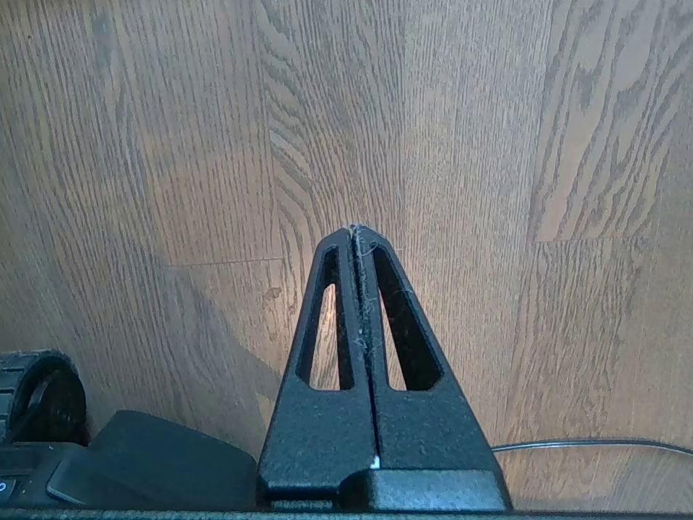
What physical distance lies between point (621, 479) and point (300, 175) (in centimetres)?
55.9

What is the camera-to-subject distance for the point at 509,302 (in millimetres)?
503

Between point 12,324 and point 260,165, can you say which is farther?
point 12,324

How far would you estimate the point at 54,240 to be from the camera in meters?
0.458

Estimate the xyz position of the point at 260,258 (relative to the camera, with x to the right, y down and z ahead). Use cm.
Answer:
(-9.1, 0.0, 47.6)

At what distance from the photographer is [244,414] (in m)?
0.553

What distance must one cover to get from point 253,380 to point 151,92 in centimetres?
32.6

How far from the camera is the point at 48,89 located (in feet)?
1.318

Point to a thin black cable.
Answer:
[632,443]

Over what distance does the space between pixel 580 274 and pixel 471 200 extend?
144 millimetres

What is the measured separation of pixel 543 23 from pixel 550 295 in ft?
0.855

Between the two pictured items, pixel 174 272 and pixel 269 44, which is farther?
pixel 174 272

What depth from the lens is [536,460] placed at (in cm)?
58.9

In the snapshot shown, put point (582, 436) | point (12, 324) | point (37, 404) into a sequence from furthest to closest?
1. point (582, 436)
2. point (12, 324)
3. point (37, 404)

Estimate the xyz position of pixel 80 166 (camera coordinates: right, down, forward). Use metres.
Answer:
(-0.258, -0.090, 0.431)

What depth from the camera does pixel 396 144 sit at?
436 millimetres

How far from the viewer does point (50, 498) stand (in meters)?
0.311

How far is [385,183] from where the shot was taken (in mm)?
450
